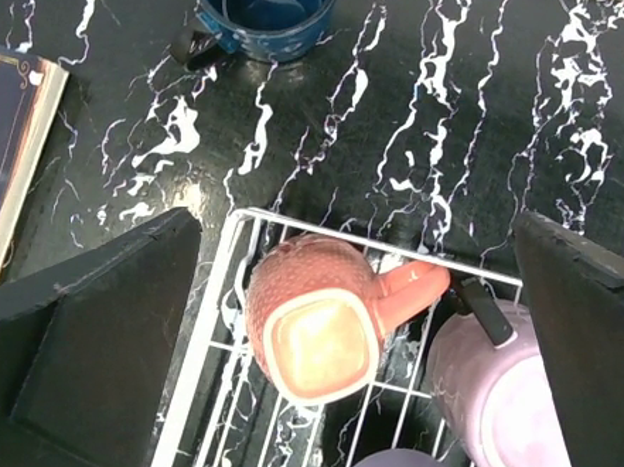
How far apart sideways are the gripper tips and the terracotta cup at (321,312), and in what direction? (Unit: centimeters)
Probably 1.8 centimeters to the left.
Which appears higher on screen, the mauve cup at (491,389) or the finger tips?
In the 2D image, the finger tips appear higher than the mauve cup at (491,389).
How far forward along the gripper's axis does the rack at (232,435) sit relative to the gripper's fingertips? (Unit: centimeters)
1.5 centimeters.
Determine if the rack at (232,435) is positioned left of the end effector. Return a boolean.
True
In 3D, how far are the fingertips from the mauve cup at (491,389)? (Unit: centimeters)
approx 16.7 centimeters
